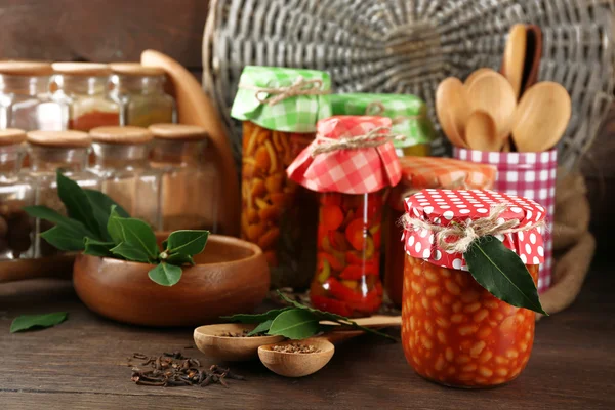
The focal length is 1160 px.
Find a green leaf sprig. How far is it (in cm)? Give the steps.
Position in the image: (116, 234)
Edge pixels: (26, 207), (194, 262)
Size in the image = √((194 − 26)² + (262 − 207)²) = 177 px
Physical size ≈ 13.2 cm
Depth = focal length × physical size ÷ size in the image = 1160 × 13.2 ÷ 177 = 86.5 cm
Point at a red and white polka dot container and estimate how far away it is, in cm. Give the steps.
Position in the image: (453, 294)
Edge pixels: (463, 386), (465, 190)
Size in the image = √((465 − 463)² + (386 − 190)²) = 196 px
Physical size ≈ 12.8 cm
Depth = focal length × physical size ÷ size in the image = 1160 × 12.8 ÷ 196 = 75.8 cm
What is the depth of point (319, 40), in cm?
108.2
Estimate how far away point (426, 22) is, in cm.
107.2
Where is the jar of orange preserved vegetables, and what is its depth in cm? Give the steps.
Position in the image: (268, 160)
Edge pixels: (278, 68), (282, 285)
Size in the image = √((282 − 278)² + (285 − 68)²) = 217 px
Physical size ≈ 17.9 cm
Depth = focal length × physical size ÷ size in the image = 1160 × 17.9 ÷ 217 = 95.7 cm
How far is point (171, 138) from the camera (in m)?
0.980
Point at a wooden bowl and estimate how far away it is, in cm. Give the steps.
Position in the image: (179, 301)
Edge pixels: (77, 293), (268, 279)
Size in the image = √((268 − 77)² + (293 − 279)²) = 192 px
Physical size ≈ 14.1 cm
Depth = focal length × physical size ÷ size in the image = 1160 × 14.1 ÷ 192 = 85.2 cm
